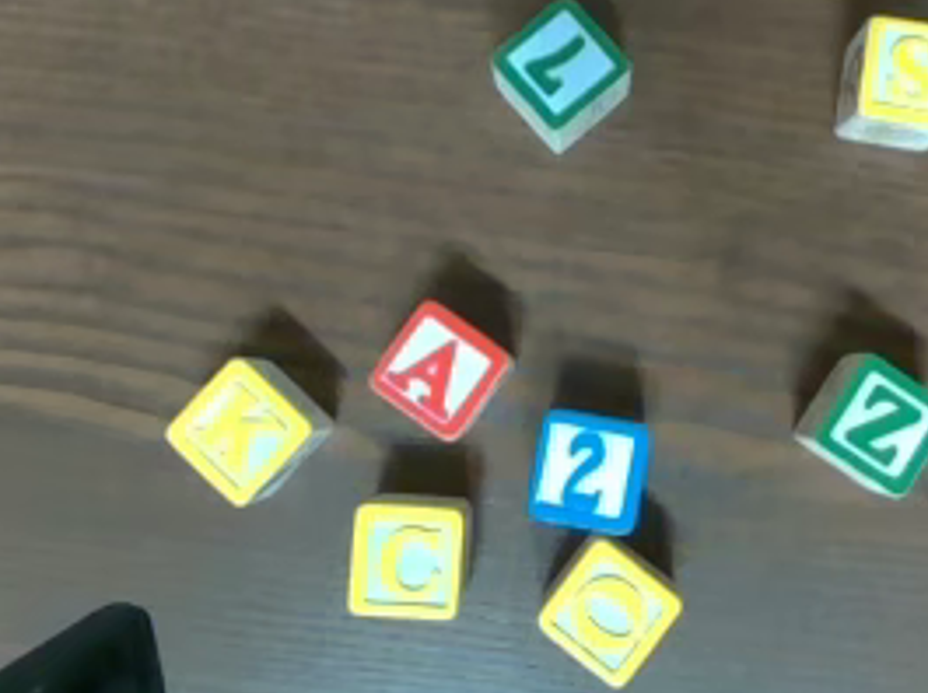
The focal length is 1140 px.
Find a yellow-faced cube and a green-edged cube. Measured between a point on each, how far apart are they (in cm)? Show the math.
Yellow-faced cube: pixel (614, 603), depth ≈ 30.9 cm
Green-edged cube: pixel (558, 64), depth ≈ 32.5 cm
Offset in the image plane ≈ 15.0 cm
Depth offset = 32.5 - 30.9 = 1.6 cm
Straight-line distance = √(offset in the image plane² + depth offset²) = √(15.0² + 1.6²) = 15.1 cm
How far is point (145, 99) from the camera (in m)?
0.35
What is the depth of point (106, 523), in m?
0.34
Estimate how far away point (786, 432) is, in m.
0.34
